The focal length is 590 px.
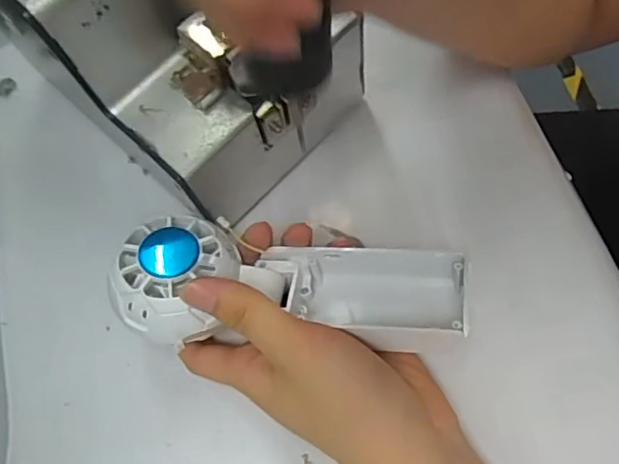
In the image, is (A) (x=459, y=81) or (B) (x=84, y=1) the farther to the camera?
(A) (x=459, y=81)

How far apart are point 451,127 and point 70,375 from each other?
26.2 centimetres

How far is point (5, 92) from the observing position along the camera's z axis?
403mm

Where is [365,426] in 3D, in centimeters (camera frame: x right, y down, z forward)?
(2.3, 7.9, 23.9)

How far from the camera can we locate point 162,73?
0.289 metres

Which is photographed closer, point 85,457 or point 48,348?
point 85,457

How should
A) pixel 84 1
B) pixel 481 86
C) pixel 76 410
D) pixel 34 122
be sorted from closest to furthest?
pixel 84 1, pixel 76 410, pixel 481 86, pixel 34 122

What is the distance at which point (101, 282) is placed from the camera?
0.348 m

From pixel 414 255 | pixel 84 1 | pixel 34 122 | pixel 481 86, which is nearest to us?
pixel 84 1

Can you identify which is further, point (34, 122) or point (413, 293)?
point (34, 122)

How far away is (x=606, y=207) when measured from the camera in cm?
66.0

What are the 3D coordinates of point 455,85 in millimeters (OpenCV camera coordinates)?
(90, -90, 357)

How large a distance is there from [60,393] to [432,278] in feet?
0.671

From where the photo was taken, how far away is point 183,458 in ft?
0.971

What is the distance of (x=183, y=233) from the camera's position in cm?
28.0

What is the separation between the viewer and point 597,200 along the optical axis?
661 mm

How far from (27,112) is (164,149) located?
17.6 centimetres

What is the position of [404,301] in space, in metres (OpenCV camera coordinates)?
(0.048, 0.035, 0.292)

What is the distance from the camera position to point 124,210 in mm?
372

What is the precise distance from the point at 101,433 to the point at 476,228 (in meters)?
0.239

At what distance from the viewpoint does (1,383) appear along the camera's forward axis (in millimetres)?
326

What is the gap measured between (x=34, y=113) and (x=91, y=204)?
8.3 centimetres

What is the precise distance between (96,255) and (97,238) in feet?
0.038
